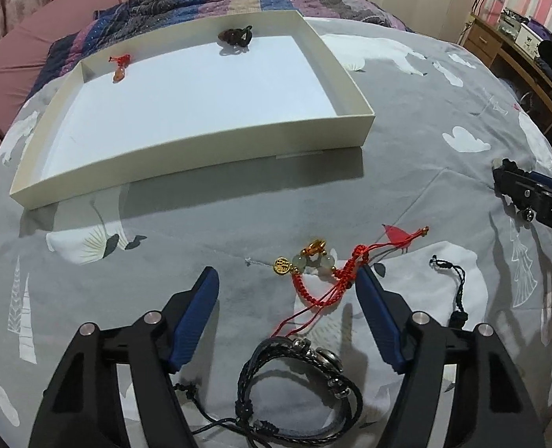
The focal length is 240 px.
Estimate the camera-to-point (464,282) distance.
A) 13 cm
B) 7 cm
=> A
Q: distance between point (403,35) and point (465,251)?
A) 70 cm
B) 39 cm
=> B
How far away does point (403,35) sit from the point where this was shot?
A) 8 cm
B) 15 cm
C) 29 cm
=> C
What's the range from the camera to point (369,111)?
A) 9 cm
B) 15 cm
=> B
